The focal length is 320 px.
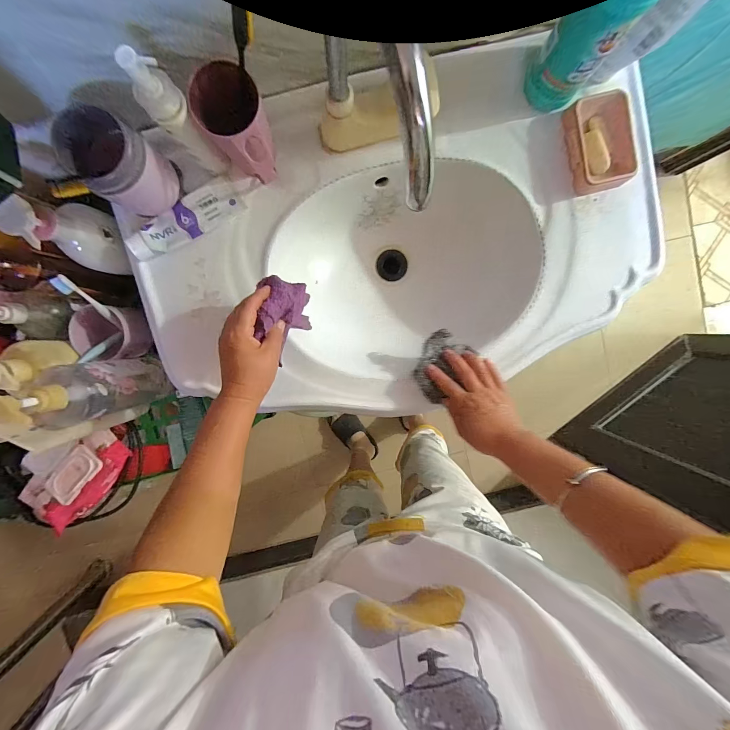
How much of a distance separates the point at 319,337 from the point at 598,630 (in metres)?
0.446

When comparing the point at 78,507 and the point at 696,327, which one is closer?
the point at 78,507

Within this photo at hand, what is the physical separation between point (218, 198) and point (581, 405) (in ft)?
4.199

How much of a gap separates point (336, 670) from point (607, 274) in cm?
58.1

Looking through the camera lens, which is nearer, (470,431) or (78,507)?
(470,431)

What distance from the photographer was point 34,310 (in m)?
0.485

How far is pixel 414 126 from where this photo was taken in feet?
0.709

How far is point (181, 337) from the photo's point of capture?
49.0 cm

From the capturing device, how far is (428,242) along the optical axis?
60.0 cm

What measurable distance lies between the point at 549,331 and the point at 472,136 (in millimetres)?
308

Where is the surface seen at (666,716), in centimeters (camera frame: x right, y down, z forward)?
(14.8, 17.3, 15.9)

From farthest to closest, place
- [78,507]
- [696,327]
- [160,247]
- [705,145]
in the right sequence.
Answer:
[696,327] > [705,145] > [78,507] > [160,247]

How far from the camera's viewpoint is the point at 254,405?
37.5 cm

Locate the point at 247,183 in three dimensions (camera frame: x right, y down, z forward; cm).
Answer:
(-16.8, -26.1, 46.6)

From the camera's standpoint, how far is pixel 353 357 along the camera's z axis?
1.733 feet

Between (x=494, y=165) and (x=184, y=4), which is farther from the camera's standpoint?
(x=494, y=165)

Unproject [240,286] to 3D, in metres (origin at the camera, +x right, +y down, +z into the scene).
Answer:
(-0.187, -0.117, 0.488)

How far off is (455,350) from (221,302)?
1.178 feet

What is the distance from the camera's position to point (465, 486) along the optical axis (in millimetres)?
601

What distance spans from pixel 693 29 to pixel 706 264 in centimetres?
98.6

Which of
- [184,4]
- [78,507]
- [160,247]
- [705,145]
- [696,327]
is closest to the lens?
[184,4]

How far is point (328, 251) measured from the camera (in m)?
0.571

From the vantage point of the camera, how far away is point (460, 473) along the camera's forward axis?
0.650 m
